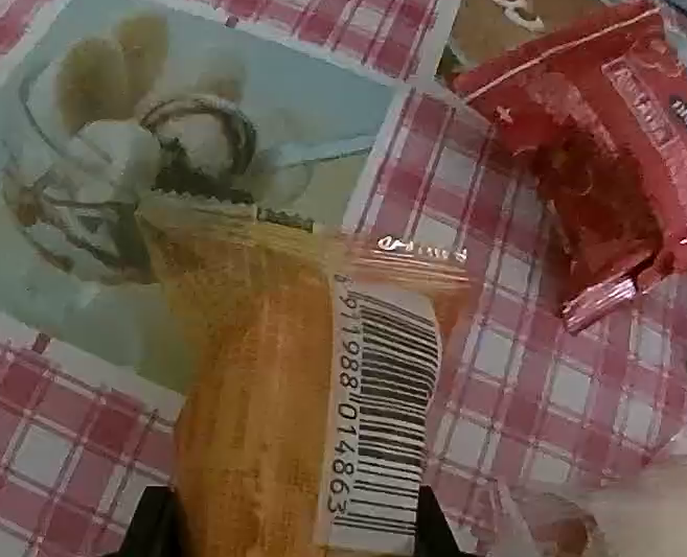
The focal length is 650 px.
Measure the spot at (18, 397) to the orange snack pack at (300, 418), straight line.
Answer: About 8 centimeters.
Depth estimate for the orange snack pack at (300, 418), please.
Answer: About 10 centimeters.
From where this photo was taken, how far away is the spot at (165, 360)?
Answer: About 15 centimeters.
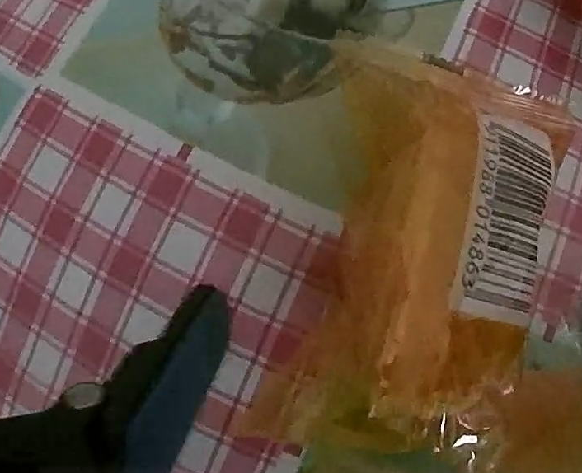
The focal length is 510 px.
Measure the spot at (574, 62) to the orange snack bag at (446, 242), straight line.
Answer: About 10 centimeters.
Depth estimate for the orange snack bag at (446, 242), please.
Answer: About 10 centimeters.
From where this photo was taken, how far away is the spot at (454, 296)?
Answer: About 10 centimeters.
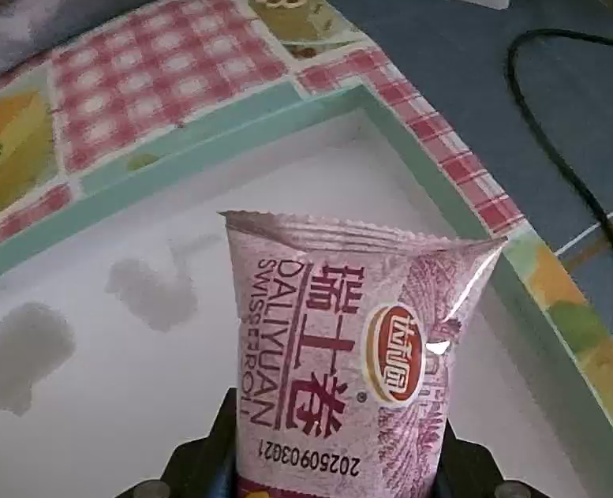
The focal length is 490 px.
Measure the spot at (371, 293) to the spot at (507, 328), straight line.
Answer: About 9 centimeters.
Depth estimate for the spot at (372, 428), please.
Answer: About 8 centimeters.
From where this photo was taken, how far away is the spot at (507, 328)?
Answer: About 15 centimeters.
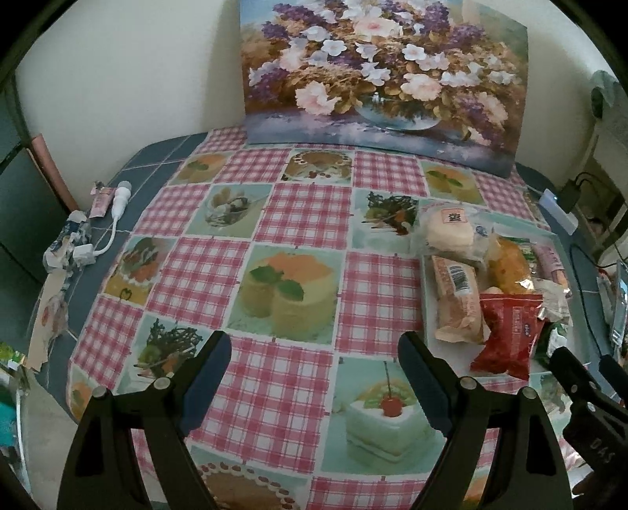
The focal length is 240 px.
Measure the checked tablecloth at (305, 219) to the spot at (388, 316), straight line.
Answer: About 17 centimeters.
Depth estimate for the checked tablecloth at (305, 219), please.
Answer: About 33 centimeters.
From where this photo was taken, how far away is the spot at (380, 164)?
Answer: About 39 centimeters.
